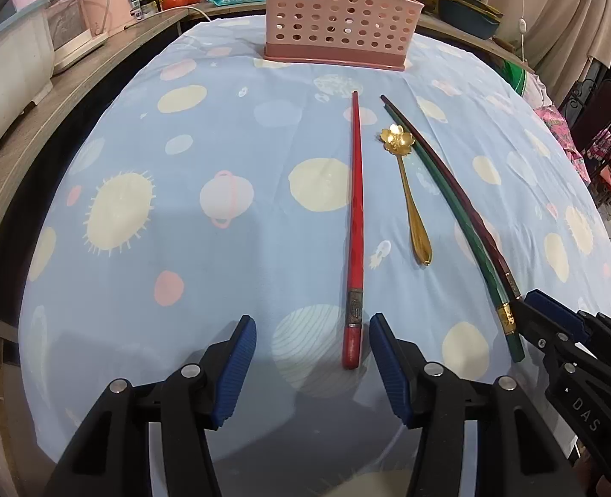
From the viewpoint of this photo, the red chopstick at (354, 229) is one hundred forty-eight millimetres away.
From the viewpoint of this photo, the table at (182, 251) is one hundred thirty-eight millimetres away.
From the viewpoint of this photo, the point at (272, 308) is one hundred twenty-seven millimetres away.
